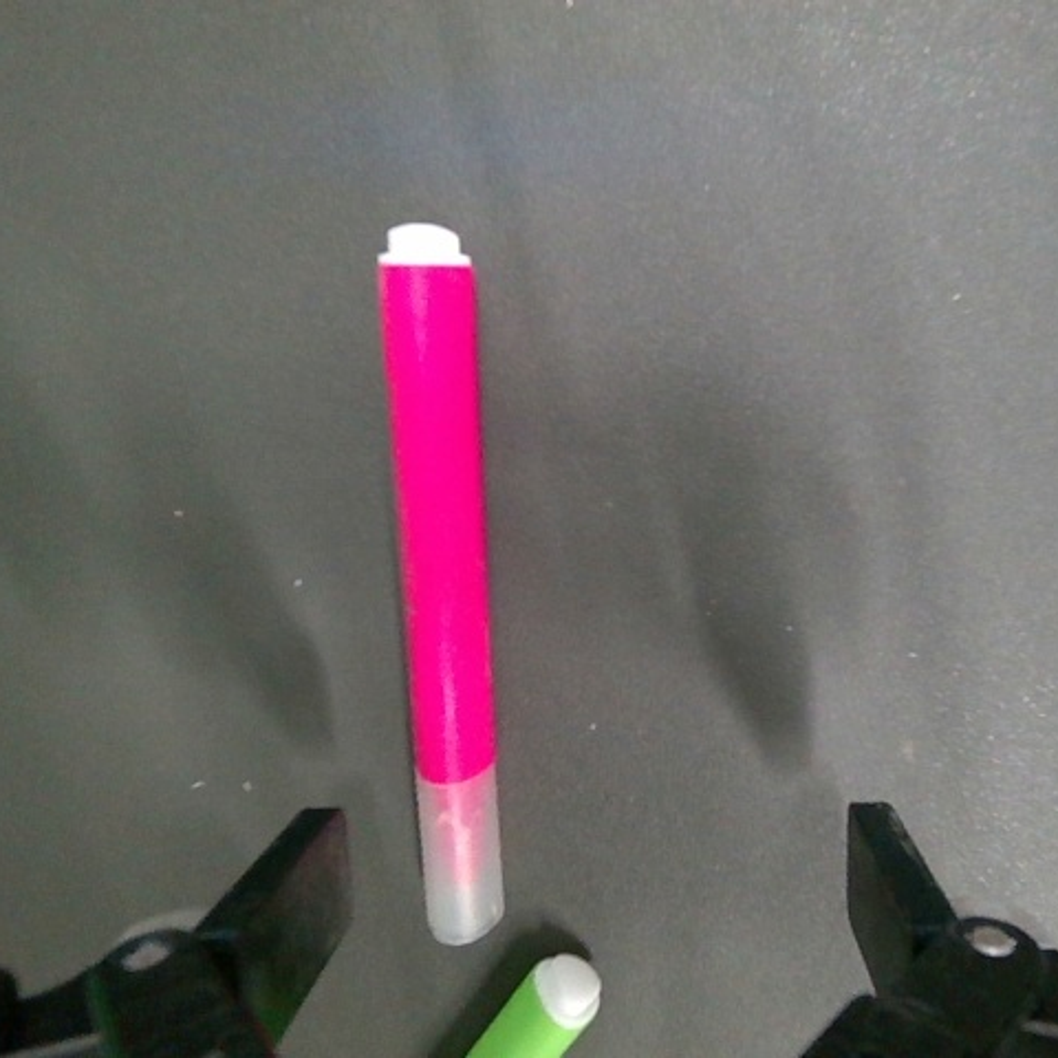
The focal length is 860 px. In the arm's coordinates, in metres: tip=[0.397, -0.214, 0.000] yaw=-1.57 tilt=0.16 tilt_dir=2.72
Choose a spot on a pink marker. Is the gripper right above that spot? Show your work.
Pink marker: at (424, 270)
Where the gripper would land: (606, 834)
Error right in the image ~ -0.022 m
Error up in the image ~ 0.109 m
Image right, in the arm's axes = (cos(yaw), sin(yaw)) = (cos(-1.57), sin(-1.57)) = (0.001, -1.000)
Image up, in the arm's axes = (-sin(yaw), cos(yaw)) = (1.000, 0.001)
Move = error right * image right + error up * image up = -0.022 * (0.001, -1.000) + 0.109 * (1.000, 0.001) = (0.109, 0.022) m
New position = tip + move = (0.397, -0.214) + (0.109, 0.022) = (0.506, -0.192) m
Length of the move = sqrt(0.109**2 + 0.022**2) = 0.111 m
Lined up (within 0.02 m)? 0.111 >= 0.02, so no
